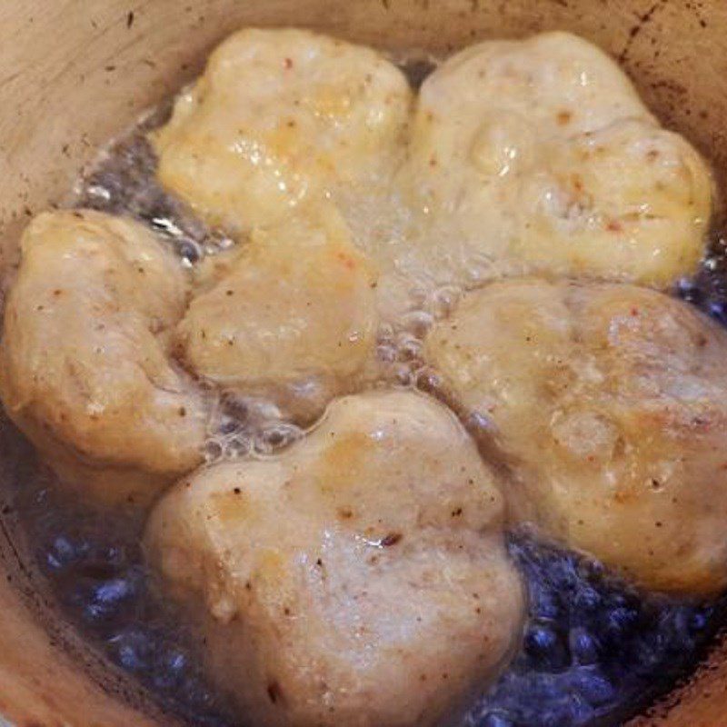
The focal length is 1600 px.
The real-world width of the shrimp and fish cake located at (548, 172) is close to seven centimetres.
